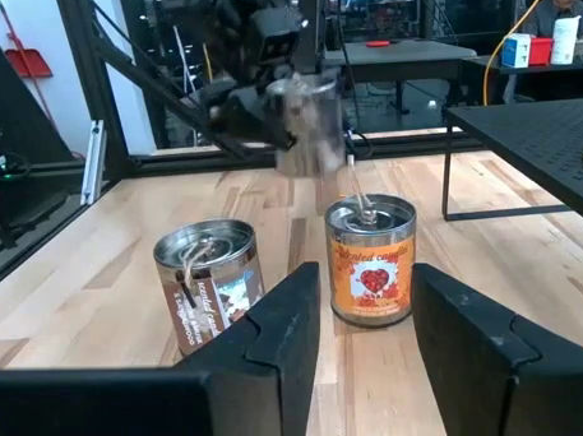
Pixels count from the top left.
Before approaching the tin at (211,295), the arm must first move 9.2 cm to the left and 10.3 cm down.
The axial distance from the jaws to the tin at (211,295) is 15.4 cm.
